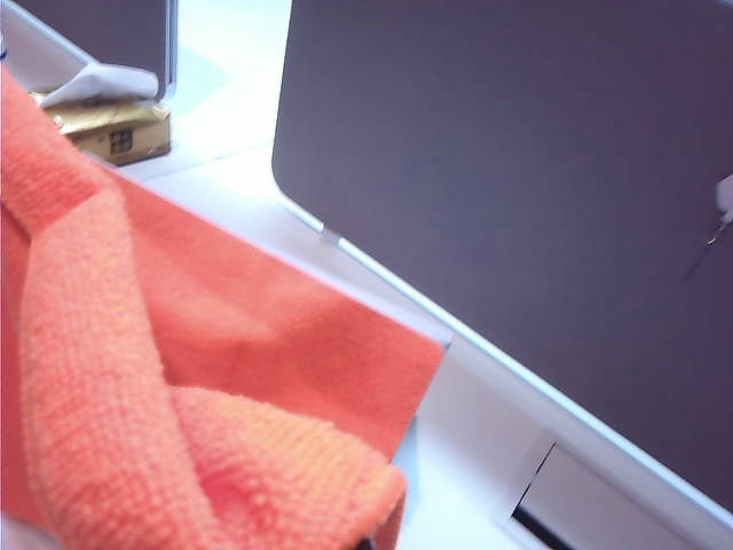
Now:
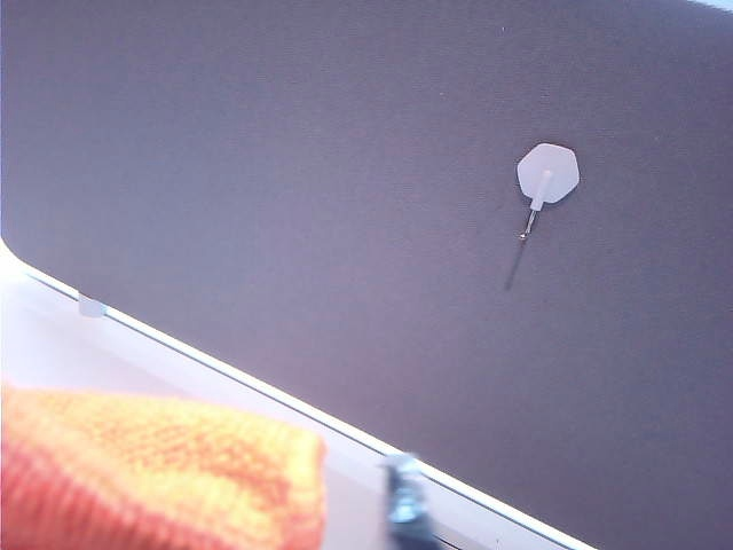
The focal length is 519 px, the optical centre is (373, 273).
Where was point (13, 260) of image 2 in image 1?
[274, 193]
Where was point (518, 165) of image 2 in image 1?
[718, 185]
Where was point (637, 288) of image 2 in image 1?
out of view
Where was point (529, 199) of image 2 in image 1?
[722, 213]
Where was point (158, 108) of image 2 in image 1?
[421, 100]
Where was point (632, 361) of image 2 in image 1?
out of view
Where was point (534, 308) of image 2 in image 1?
[706, 300]
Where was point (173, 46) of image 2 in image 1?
[444, 56]
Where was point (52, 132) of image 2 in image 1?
[332, 106]
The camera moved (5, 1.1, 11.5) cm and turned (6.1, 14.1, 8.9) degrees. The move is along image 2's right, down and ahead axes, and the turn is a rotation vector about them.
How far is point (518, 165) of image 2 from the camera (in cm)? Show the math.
Same point in image 1: (718, 185)
Lens distortion: small
Without the rotation = (718, 185) rotated by (-6.1, -14.1, -8.9) degrees = (543, 211)
Shift in y = 211 - 165 = 46 px
Pixels from centre = 211 - 273 = -62 px
Depth = (focal length * move down - pixels from centre * move ahead) / shift = (519 * 1.1 - (-62) * 11.5) / 46 = (570.9 - (-713)) / 46 = 1283.9 / 46 = 27.9 cm
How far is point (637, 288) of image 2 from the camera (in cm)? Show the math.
Same point in image 1: out of view, so can't triangulate
Estimated depth ~ 28.1 cm
